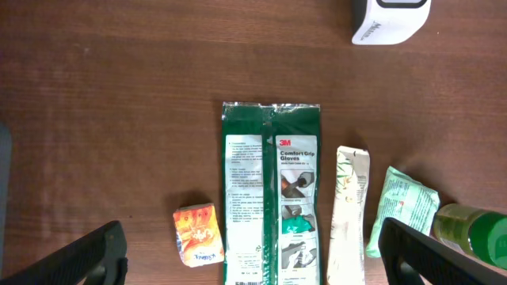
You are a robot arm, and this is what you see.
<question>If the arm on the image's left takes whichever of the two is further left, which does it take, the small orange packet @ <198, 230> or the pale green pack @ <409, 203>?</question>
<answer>the small orange packet</answer>
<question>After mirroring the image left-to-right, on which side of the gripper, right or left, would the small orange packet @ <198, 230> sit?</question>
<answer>right</answer>
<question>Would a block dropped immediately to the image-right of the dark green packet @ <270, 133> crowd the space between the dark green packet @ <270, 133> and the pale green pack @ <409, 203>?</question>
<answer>yes</answer>
